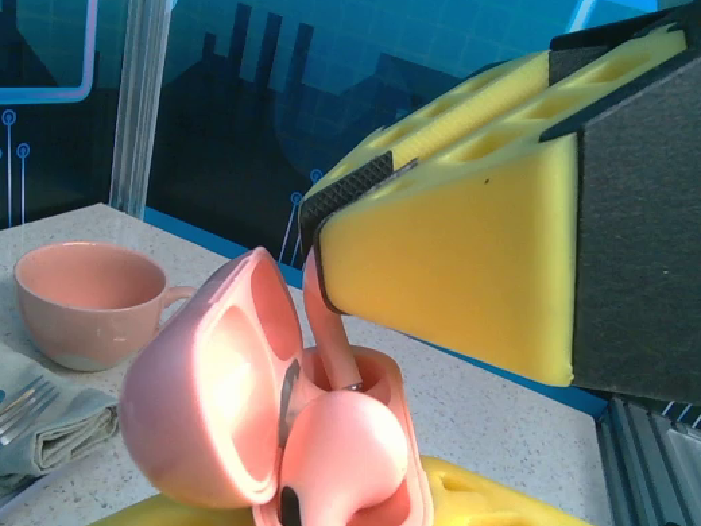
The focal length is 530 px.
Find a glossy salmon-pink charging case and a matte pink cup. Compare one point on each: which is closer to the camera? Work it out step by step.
Glossy salmon-pink charging case: pixel (216, 391), depth ≈ 6.4 cm
Matte pink cup: pixel (93, 298), depth ≈ 47.7 cm
Compare the depths: 6.4 < 47.7
Closer to the camera: glossy salmon-pink charging case
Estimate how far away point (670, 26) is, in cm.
8.0
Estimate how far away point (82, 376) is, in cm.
43.2
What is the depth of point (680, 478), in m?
0.539
